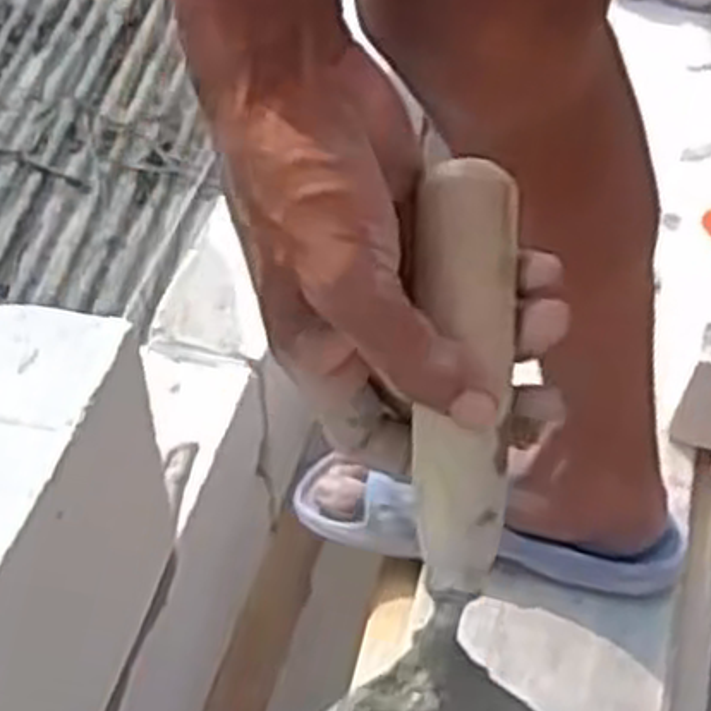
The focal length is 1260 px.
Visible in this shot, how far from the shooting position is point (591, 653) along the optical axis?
81.6 cm

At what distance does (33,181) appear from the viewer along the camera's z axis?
2863mm

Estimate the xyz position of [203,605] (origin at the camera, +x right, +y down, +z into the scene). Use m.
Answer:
(-0.109, 0.179, 0.889)

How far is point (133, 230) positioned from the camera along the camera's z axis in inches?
108.22

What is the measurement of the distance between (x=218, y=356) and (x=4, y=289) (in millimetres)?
1877

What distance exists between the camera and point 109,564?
2.275ft

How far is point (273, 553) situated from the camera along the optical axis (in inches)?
43.24

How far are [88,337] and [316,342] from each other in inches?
11.43

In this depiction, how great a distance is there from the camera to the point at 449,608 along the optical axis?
1.359 ft

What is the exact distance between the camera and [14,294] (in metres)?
2.634

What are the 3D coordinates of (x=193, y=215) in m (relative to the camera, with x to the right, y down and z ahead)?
(-0.362, -0.307, 2.815)

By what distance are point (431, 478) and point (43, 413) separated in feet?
0.953

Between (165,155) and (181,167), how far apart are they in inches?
2.10

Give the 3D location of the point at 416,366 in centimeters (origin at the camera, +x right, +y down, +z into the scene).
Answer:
(1.8, 0.4, 38.1)

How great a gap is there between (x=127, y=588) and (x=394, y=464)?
0.348 metres

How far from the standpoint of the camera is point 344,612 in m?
1.353

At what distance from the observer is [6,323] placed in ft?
2.205

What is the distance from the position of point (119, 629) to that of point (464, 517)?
38.8 cm
